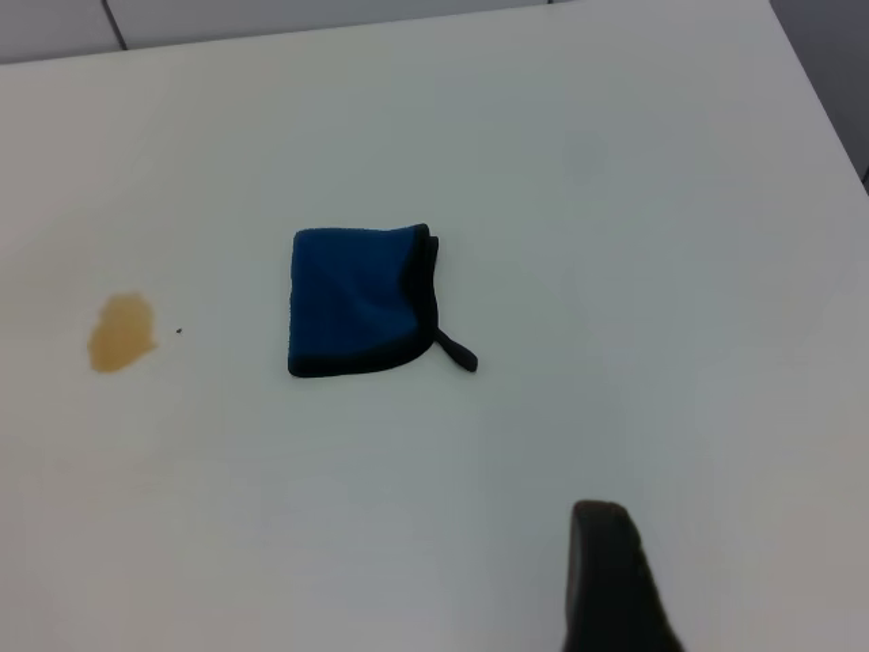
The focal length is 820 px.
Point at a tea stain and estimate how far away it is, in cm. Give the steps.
Location: (122, 338)
Edges: (91, 334), (151, 329)
Size in the image = sqrt((151 - 91)^2 + (334 - 329)^2) = 60 px
Physical size ≈ 4.4 cm
Distance = focal length * physical size / size in the image = 820 * 4.4 / 60 = 60.1 cm
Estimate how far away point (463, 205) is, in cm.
65.2
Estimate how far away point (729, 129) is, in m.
0.678
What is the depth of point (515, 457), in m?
0.526
